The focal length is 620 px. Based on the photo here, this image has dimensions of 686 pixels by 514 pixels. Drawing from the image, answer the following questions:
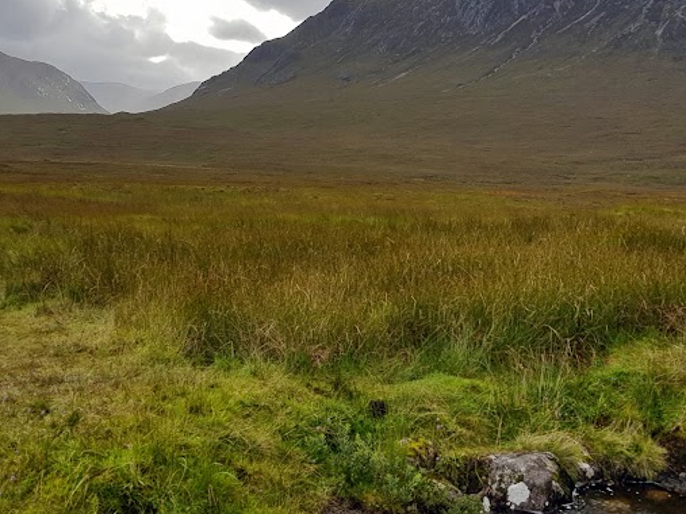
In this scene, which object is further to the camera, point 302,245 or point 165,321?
point 302,245

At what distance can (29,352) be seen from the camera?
22.2ft

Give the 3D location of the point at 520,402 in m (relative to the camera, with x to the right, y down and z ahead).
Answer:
(1.63, 1.31, 5.89)

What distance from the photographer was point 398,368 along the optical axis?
6617 millimetres

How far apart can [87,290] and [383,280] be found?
4.35m

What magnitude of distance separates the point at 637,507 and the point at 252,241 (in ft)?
26.7

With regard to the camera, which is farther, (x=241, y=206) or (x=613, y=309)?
(x=241, y=206)

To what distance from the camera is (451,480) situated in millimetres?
4935

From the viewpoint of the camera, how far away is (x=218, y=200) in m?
24.6

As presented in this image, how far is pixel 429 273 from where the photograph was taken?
852 centimetres

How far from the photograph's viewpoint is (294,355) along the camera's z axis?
260 inches

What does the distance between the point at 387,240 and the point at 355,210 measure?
10.6 meters

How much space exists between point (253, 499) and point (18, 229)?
1214 centimetres

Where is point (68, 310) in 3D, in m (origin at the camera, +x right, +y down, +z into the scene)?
(-3.75, 0.70, 8.46)

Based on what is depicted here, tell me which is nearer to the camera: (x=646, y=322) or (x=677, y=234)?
(x=646, y=322)

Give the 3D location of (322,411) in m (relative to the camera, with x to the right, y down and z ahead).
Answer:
(-0.18, 1.30, 5.42)

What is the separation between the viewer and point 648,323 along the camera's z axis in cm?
751

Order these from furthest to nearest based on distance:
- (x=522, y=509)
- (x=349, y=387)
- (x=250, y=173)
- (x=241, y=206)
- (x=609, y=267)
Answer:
(x=250, y=173) → (x=241, y=206) → (x=609, y=267) → (x=349, y=387) → (x=522, y=509)

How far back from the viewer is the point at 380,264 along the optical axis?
9.17 m

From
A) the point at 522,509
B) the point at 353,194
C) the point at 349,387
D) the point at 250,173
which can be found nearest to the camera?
the point at 522,509

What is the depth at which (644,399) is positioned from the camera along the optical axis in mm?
5949

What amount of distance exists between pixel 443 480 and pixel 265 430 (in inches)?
55.0

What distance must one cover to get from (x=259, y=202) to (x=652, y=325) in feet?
61.2
